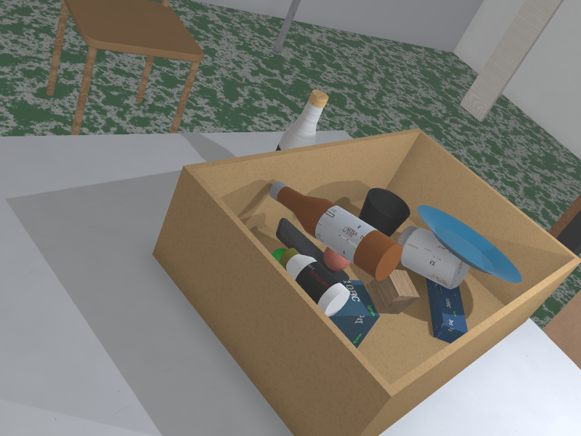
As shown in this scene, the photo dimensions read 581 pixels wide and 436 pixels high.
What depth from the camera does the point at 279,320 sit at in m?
0.729

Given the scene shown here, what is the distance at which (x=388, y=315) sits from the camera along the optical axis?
0.999 metres

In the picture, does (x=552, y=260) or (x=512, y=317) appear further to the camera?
(x=552, y=260)

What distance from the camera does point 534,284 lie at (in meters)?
1.111

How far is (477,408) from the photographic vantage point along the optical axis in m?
0.918

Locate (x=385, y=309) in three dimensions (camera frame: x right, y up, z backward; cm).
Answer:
(13.7, -13.2, -86.1)

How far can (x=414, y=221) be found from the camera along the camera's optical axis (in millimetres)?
1265

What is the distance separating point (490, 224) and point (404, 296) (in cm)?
38.9

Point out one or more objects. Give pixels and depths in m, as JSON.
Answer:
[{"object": "cube", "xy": [392, 293], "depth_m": 0.849}, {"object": "cup", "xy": [387, 206], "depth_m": 1.154}, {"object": "bottle", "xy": [341, 232], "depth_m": 0.849}]

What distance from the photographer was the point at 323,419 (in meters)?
0.709

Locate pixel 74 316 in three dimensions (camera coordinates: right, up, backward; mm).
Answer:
(-275, -125, -760)

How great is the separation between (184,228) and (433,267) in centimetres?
46.0

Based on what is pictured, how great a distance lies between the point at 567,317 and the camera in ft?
6.748

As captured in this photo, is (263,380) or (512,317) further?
(512,317)

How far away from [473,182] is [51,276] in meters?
0.777

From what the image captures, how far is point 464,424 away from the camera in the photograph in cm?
88.1

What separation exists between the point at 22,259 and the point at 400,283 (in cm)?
52.2

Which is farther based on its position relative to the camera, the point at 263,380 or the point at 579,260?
the point at 579,260
